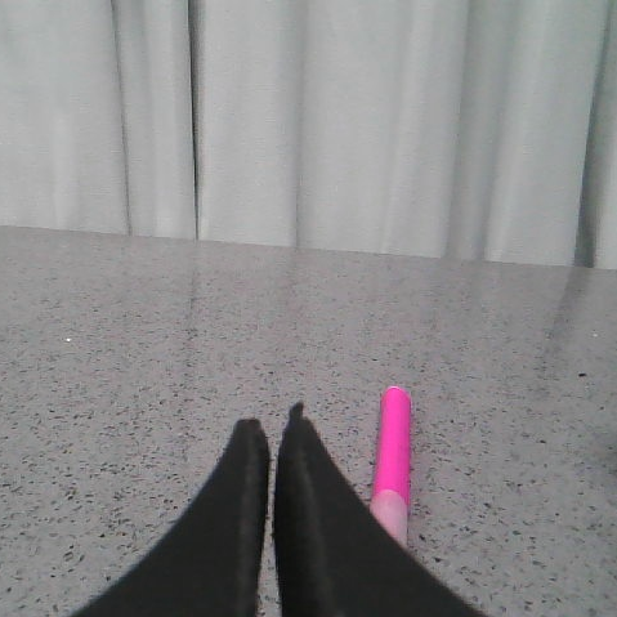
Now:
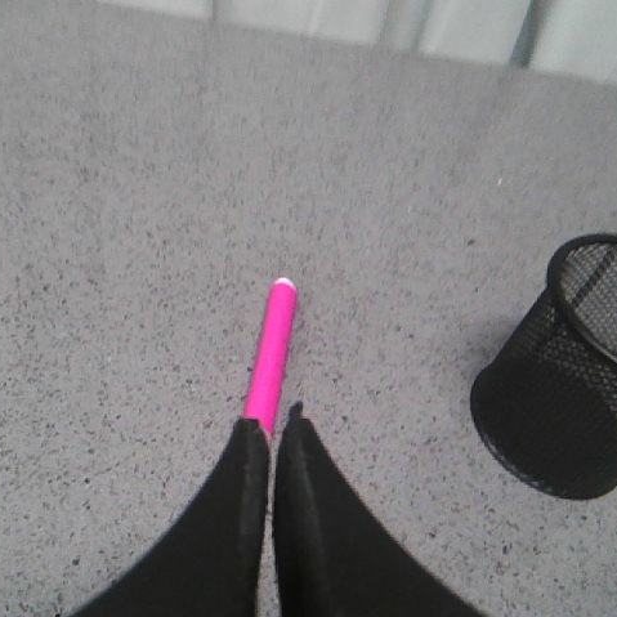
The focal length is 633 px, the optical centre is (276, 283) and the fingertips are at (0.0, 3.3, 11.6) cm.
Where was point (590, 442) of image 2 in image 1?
out of view
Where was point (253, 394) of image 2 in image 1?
[379, 482]
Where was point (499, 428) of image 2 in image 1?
out of view
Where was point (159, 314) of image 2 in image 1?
[271, 421]
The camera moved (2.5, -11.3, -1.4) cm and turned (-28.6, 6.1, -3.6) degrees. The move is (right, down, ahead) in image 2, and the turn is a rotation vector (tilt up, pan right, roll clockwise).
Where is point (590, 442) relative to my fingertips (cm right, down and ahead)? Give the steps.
Match in image 1: out of view, so can't triangulate
Depth ≈ 27.7 cm
Right of the camera ≈ 13.6 cm
Down from the camera ≈ 6.9 cm
From the fingertips = (right, down, depth) - fingertips = (13.6, 6.9, 27.7) - (0.0, 3.3, 11.6) = (13.6, 3.6, 16.1) cm
Between the fingers? no
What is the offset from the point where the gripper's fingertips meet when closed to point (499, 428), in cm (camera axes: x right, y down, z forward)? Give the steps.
Match in image 1: out of view, so can't triangulate
Depth ≈ 31.3 cm
Right of the camera = (x - centre x) · depth / focal length = (499 - 276) · 31.3 / 633 = 11.0 cm
Down from the camera = (y - centre y) · depth / focal length = (428 - 283) · 31.3 / 633 = 7.2 cm
From the fingertips = (right, down, depth) - fingertips = (11.0, 7.2, 31.3) - (0.0, 3.3, 11.6) = (11.0, 3.9, 19.7) cm
Between the fingers? no
